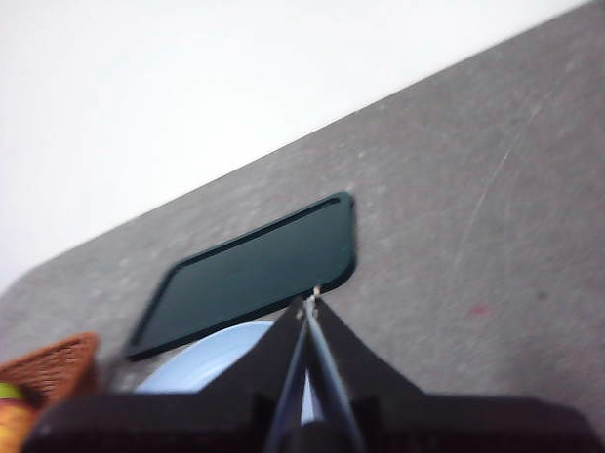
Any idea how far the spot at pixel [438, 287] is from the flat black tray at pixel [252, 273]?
8.4 inches
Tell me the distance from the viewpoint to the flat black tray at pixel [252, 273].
18.4 inches
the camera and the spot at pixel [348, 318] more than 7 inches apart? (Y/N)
Y
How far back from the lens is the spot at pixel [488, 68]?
23.6 inches
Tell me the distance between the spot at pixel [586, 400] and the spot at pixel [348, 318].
6.5 inches
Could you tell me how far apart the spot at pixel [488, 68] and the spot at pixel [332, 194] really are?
11.7 inches
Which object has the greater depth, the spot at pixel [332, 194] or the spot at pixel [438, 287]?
the spot at pixel [332, 194]
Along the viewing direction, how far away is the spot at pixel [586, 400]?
8.2 inches
